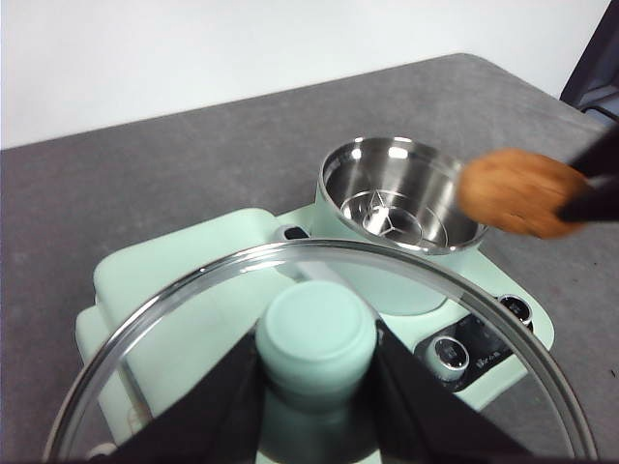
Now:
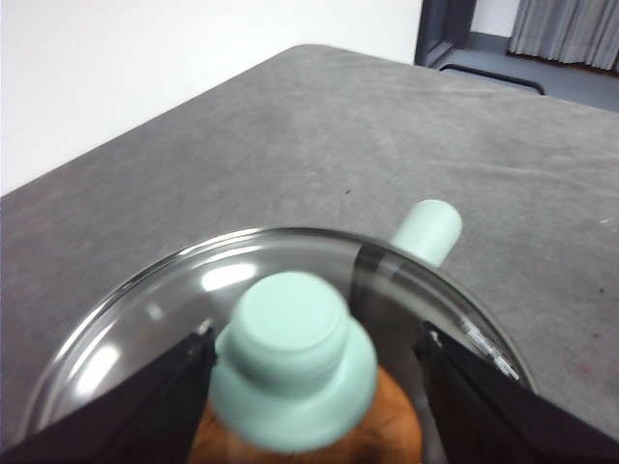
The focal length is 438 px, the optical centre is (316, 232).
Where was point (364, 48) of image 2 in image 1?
[516, 69]
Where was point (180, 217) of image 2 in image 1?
[350, 139]
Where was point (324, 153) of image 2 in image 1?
[451, 131]
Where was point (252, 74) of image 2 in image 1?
[420, 65]
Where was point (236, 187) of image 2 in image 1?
[387, 133]
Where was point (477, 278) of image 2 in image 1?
hidden
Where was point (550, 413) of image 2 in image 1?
on the gripper
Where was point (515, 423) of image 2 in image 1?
on the gripper
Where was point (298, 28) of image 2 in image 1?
[466, 40]
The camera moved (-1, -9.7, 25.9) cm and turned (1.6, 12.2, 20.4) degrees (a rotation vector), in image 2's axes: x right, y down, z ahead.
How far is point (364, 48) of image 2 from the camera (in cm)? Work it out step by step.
In image 1: (516, 69)
Lens distortion: small
With the camera's turn undone = (516, 69) rotated by (-1.6, -12.2, -20.4) degrees = (351, 52)
Disparity in x = 351 - 364 = -13 px
Pixels from centre = 351 - 316 = 35 px
Depth = (focal length * move right - pixels from centre * move ahead) / disparity = (438 * (-1) - 35 * 25.9) / (-13) = (-438 - 906.5) / (-13) = -1344.5 / (-13) = 103.4 cm
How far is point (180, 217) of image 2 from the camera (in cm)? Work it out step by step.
In image 1: (350, 139)
Lens distortion: small
With the camera's turn undone = (350, 139) rotated by (-1.6, -12.2, -20.4) degrees = (225, 161)
Disparity in y = 161 - 217 = -56 px
Pixels from centre = 161 - 232 = -71 px
Depth = (focal length * move down - pixels from centre * move ahead) / disparity = (438 * (-9.7) - (-71) * 25.9) / (-56) = (-4248.6 - (-1838.9)) / (-56) = -2409.7 / (-56) = 43.0 cm
